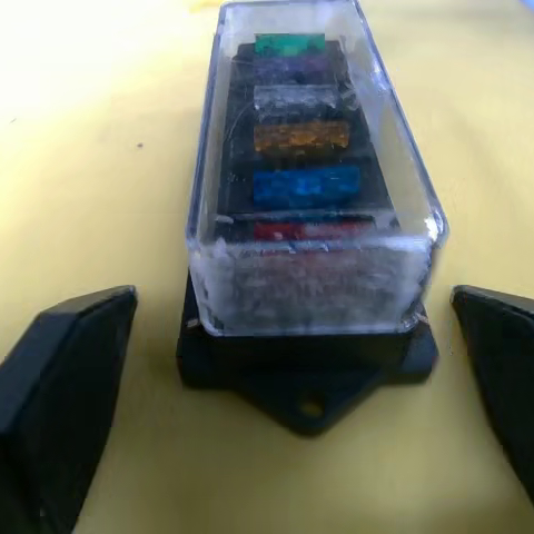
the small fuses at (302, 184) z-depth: 8.3 cm
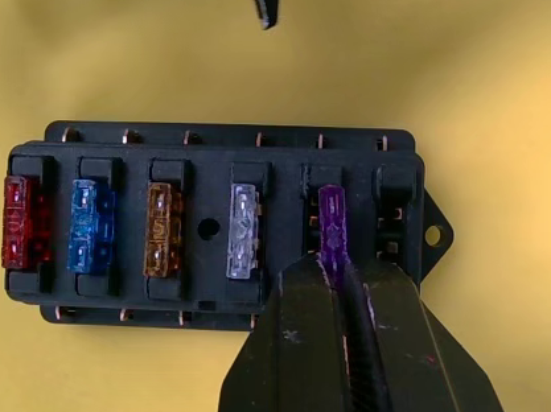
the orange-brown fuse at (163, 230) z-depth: 11.8 cm
